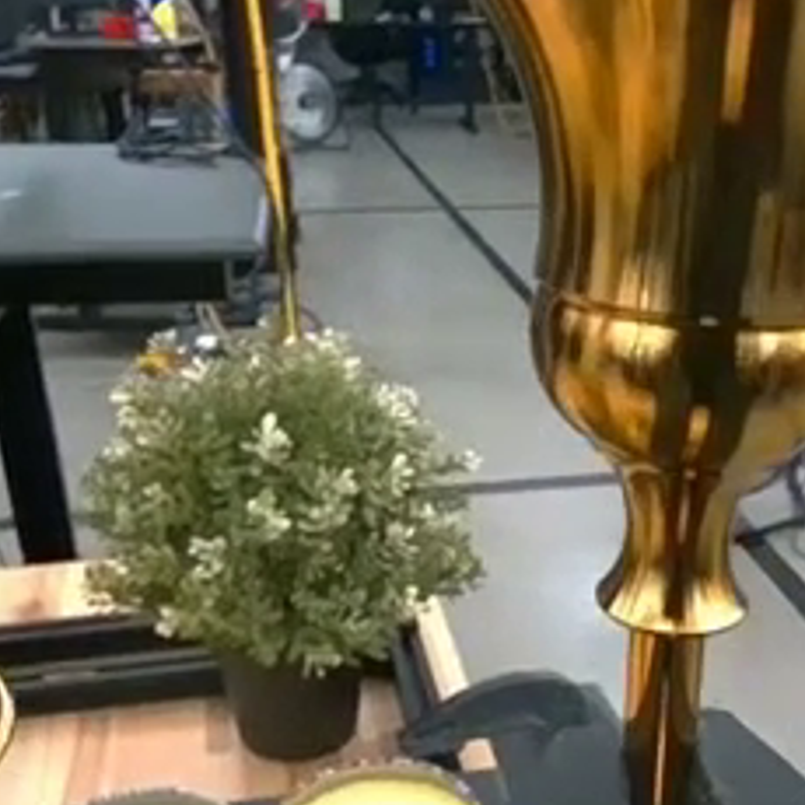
<question>Give me the width of the small potted plant, please. In inches, please. Number only.</question>
<answer>7.2</answer>
<question>Which object, the small potted plant or the cup, has more distance to the camera?</question>
<answer>small potted plant</answer>
